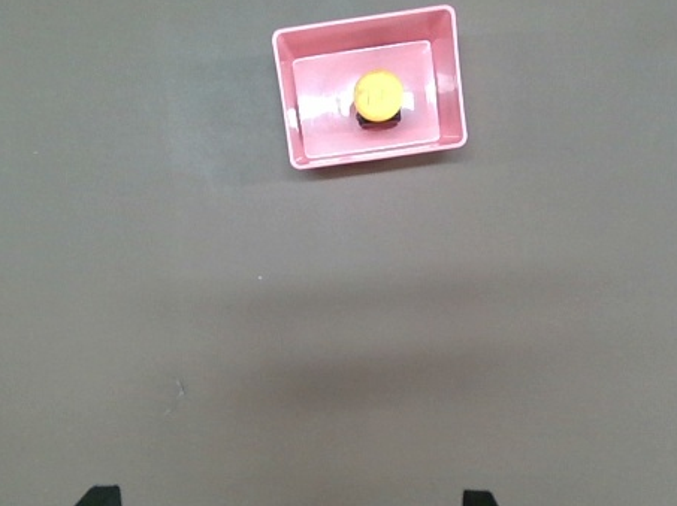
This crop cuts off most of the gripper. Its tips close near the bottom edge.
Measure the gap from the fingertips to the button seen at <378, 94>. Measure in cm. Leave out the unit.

36.0

